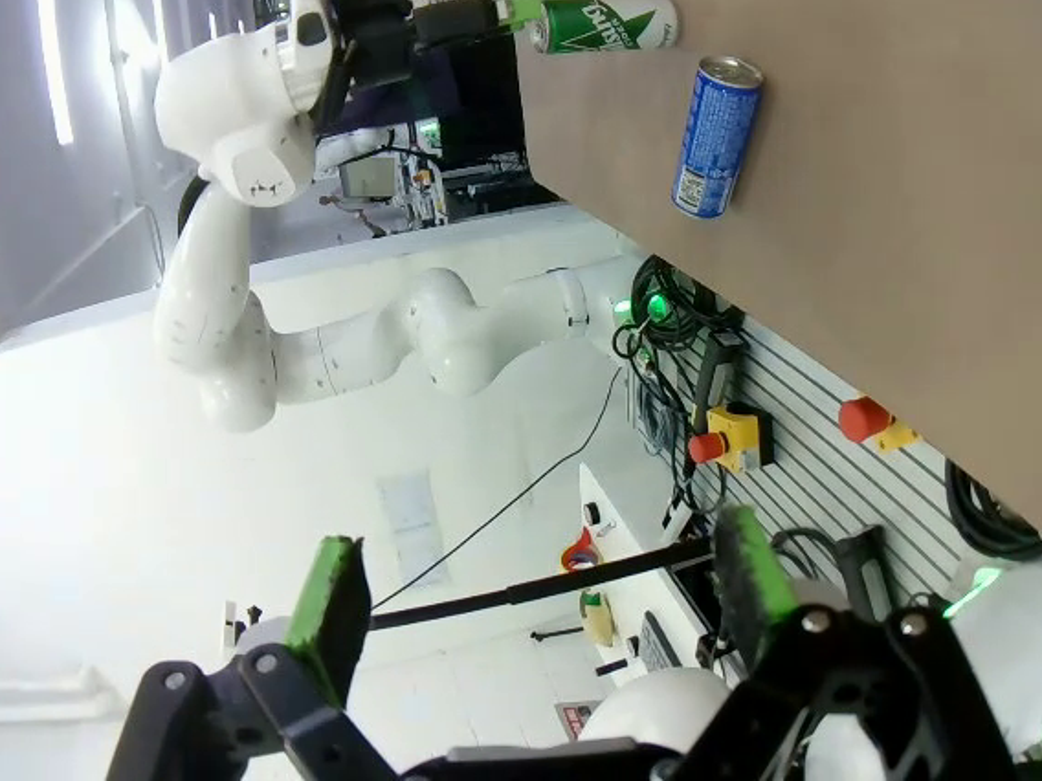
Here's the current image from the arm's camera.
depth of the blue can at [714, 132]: 19.3 in
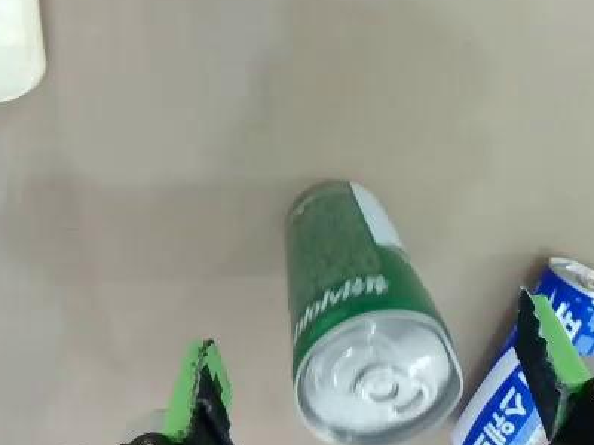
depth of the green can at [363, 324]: 5.7 in
